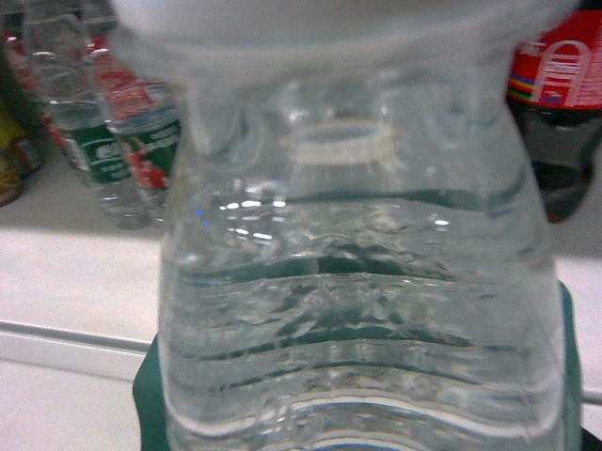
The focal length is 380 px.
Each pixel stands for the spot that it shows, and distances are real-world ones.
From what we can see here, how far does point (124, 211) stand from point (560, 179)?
0.39m

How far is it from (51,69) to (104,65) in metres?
0.06

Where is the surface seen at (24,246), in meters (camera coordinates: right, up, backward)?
(-0.308, -0.013, -0.404)

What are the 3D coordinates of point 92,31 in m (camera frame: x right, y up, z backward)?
(-0.163, 0.154, -0.280)

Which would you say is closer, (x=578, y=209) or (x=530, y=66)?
(x=530, y=66)

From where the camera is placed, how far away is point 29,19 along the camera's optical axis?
28.5 centimetres

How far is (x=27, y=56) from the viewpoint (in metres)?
0.30

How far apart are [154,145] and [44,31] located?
118 millimetres

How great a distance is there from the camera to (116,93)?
0.952 feet

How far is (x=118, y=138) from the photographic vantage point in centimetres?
31.6

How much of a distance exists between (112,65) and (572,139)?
0.34 metres

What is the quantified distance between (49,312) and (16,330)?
3.1cm

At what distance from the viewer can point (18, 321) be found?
0.32 meters

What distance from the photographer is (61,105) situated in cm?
31.6

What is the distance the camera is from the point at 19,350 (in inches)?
12.71

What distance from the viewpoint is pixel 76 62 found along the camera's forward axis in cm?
29.6

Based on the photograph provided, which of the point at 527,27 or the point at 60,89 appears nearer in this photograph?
the point at 527,27

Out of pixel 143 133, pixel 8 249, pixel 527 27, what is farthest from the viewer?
pixel 8 249

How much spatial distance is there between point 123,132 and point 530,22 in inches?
11.56

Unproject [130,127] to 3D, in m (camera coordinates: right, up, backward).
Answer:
(-0.143, 0.086, -0.299)

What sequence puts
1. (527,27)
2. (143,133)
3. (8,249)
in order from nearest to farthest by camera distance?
1. (527,27)
2. (143,133)
3. (8,249)

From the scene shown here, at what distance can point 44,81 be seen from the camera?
30.7cm

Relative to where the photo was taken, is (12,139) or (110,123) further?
(12,139)
